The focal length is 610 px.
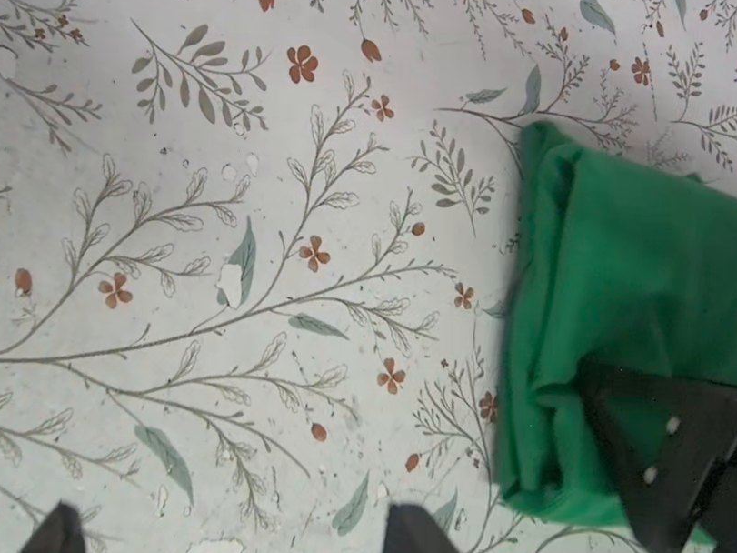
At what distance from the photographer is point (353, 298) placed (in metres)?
0.275

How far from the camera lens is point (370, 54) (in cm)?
28.4

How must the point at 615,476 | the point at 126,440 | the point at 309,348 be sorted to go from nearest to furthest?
the point at 126,440 < the point at 309,348 < the point at 615,476

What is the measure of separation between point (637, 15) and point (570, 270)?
0.617ft

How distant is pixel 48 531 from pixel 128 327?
14.2cm

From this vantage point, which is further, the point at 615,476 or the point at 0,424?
the point at 615,476

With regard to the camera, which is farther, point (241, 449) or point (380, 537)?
point (380, 537)

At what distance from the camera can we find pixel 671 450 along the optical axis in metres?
0.264

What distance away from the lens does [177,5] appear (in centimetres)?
23.0

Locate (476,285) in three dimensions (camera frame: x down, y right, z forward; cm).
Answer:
(0.2, 4.8, 31.5)

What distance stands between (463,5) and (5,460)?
284 millimetres

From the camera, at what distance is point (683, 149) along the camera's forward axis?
41.6 cm

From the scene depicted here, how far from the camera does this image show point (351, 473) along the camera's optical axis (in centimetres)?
27.2

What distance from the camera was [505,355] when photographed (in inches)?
12.54

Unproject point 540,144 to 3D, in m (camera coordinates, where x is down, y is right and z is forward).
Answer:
(-0.066, 0.084, 0.332)

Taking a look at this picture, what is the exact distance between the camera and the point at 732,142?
1.460ft

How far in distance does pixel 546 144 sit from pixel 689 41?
0.170m

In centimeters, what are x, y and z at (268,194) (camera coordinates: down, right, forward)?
(-3.3, -4.4, 25.2)

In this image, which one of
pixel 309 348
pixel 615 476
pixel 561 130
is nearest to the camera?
pixel 309 348

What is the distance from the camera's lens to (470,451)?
30.9 centimetres

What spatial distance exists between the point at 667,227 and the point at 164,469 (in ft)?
0.851

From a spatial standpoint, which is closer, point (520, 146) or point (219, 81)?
point (219, 81)

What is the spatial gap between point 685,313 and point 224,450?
234 mm
